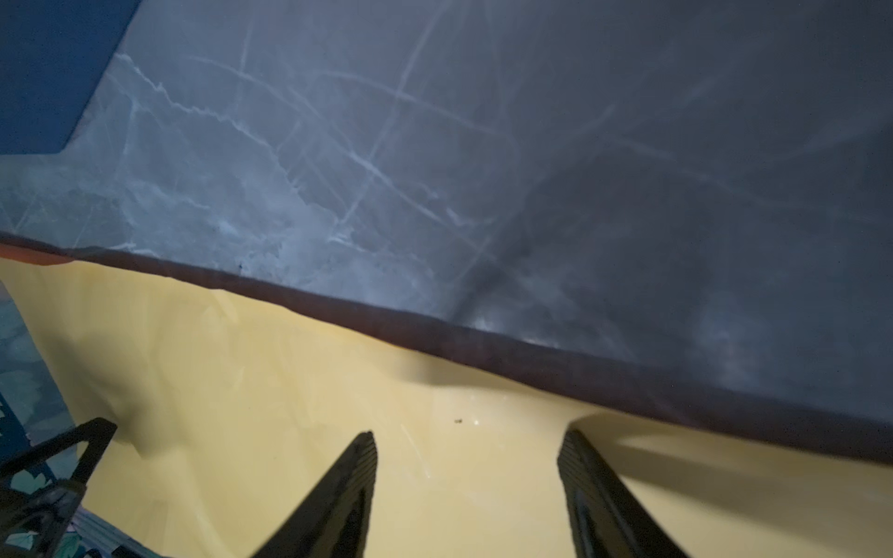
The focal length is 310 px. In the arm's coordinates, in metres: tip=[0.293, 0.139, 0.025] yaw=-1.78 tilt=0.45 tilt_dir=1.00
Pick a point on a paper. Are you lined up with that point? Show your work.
Paper: at (240, 390)
Where the gripper would land: (478, 418)
Offset right in the image ≈ -0.128 m
Offset up in the image ≈ -0.026 m (as if seen from straight overhead; perspective puts the point's pixel above the landing spot)
Image right, in the arm's axes = (cos(yaw), sin(yaw)) = (cos(-1.78), sin(-1.78)) = (-0.208, -0.978)
Image up, in the arm's axes = (-sin(yaw), cos(yaw)) = (0.978, -0.208)
Move = offset right · image right + offset up · image up = -0.128 · (-0.208, -0.978) + (-0.026) · (0.978, -0.208) = (0.001, 0.131) m
Target = tip + move = (0.293, 0.139) + (0.001, 0.131) = (0.294, 0.270) m
Length of the move = √(0.001² + 0.131²) = 0.131 m
Lined up (within 0.02 m)? 0.131 ≥ 0.02, so no
